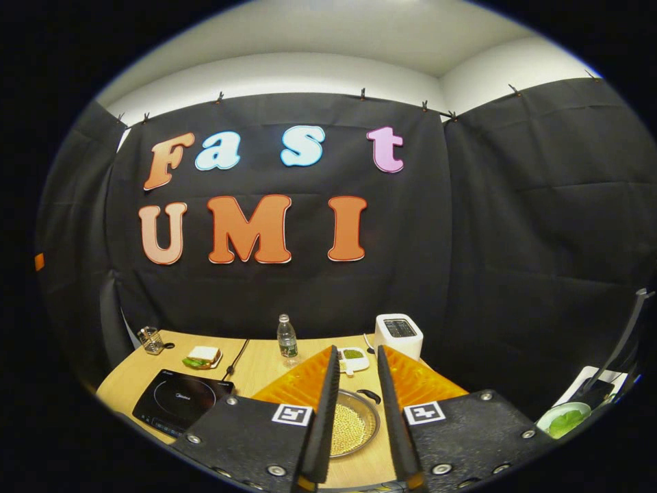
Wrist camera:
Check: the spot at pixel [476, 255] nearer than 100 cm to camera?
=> Yes
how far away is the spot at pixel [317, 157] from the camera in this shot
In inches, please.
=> About 31.8 in from the camera.
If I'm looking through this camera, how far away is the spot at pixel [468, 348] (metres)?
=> The depth is 0.689 m.
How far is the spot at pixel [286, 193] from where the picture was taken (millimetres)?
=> About 797 mm.
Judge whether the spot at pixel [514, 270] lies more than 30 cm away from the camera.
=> Yes
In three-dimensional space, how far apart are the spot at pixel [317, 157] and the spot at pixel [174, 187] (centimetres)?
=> About 62.3 cm apart.
